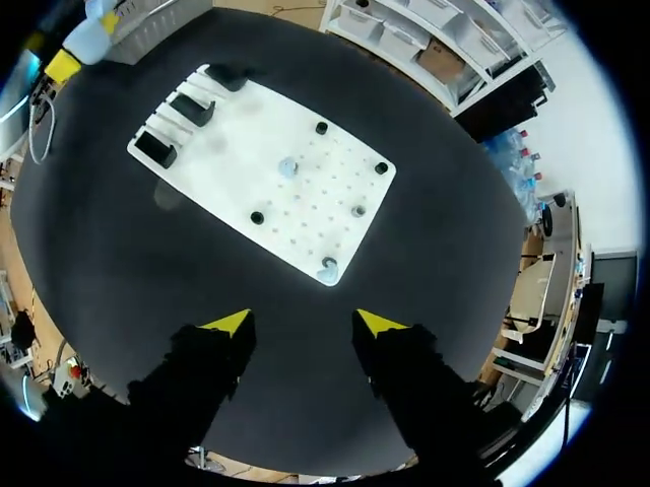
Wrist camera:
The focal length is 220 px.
- the board at x=229, y=141 depth estimate: 7.8 in.
- 3D dist point x=396, y=119 to point x=351, y=155: 4.1 in.
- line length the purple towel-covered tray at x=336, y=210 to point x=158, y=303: No purple towel-covered tray in this image.
- stands (x, y): x=191, y=109
- depth order point x=306, y=411 vs point x=450, y=108 - farther: Point x=450, y=108.
